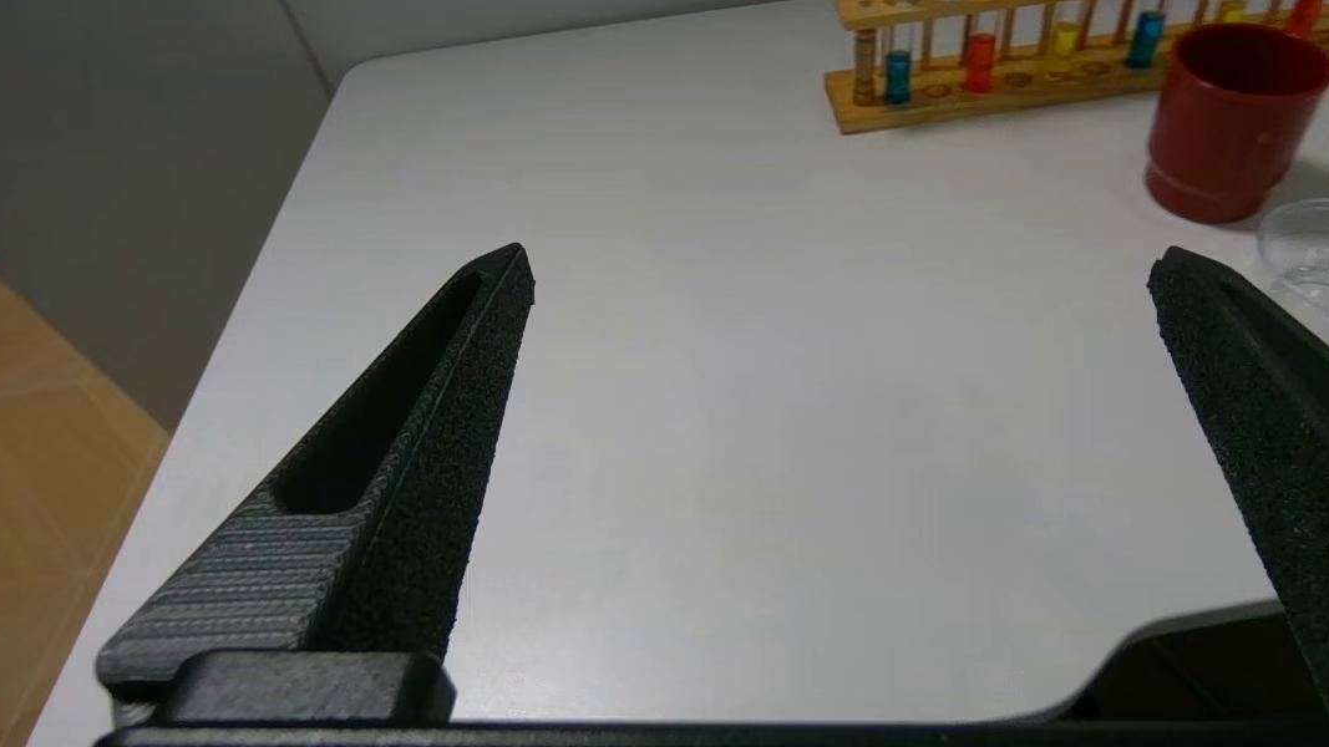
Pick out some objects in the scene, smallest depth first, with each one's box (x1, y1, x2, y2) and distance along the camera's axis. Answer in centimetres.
- test tube: [884, 24, 917, 105]; 54.5 cm
- test tube: [963, 11, 1000, 93]; 54.9 cm
- test tube: [1125, 9, 1166, 71]; 55.8 cm
- test tube: [1052, 20, 1079, 68]; 57.3 cm

